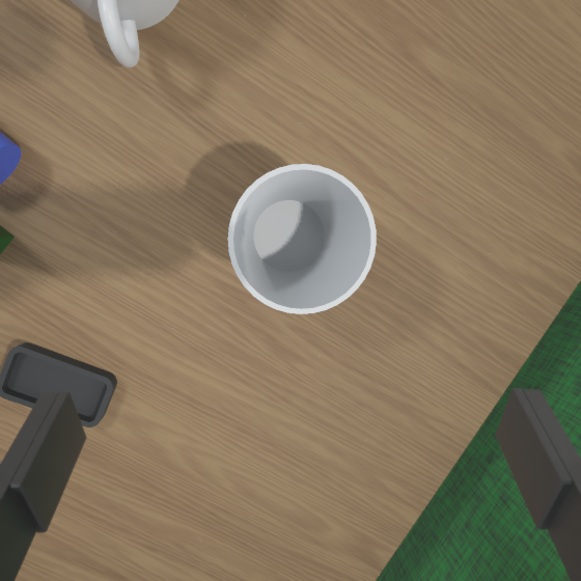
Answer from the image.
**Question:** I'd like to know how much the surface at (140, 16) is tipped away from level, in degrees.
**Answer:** 84

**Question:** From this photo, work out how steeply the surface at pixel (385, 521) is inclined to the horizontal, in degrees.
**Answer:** 0

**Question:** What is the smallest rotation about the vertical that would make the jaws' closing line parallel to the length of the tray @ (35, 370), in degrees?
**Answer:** 24

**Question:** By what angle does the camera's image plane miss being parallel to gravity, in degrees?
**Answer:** 80

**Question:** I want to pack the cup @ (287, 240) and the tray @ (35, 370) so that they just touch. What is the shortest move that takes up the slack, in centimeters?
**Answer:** 13.5

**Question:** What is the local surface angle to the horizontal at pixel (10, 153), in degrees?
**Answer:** 90

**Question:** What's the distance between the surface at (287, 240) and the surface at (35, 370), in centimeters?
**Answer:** 20.8

